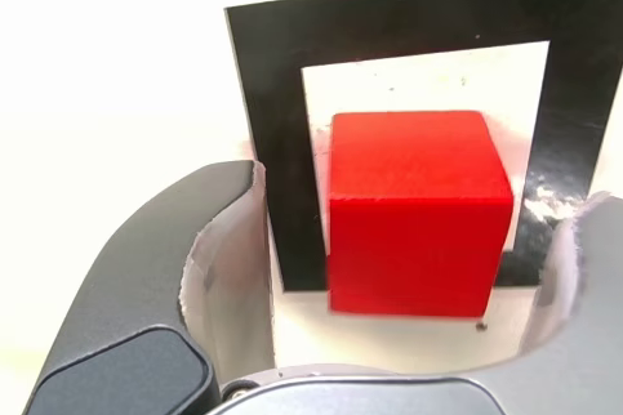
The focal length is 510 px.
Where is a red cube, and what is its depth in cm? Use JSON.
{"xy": [419, 186], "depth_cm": 11.3}
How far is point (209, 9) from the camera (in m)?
0.130
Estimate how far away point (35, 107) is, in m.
0.156
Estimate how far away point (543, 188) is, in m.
0.149
